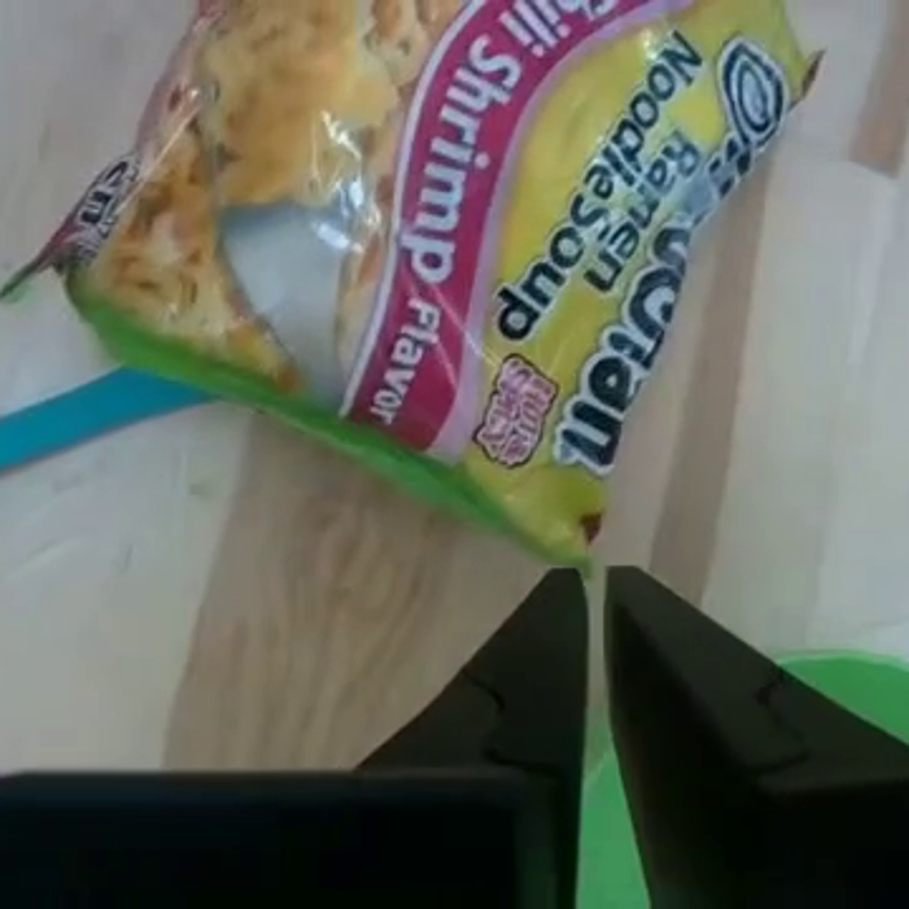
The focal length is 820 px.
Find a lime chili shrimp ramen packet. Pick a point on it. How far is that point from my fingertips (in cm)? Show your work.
Where the fingertips would meet: at (603, 605), depth ≈ 11.0 cm
Lime chili shrimp ramen packet: at (374, 248), depth ≈ 12.7 cm
Forward = object depth − fingertip depth = 12.7 − 11.0 = 1.7 cm
Right of the fingertips ≈ -3.4 cm
Down from the fingertips ≈ -5.2 cm
Total distance = √(forward² + right² + down²) = √(1.7² + (-3.4)² + (-5.2)²) = 6.4 cm
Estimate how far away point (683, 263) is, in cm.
15.9
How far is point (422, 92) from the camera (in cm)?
12.8
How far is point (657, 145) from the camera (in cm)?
15.0
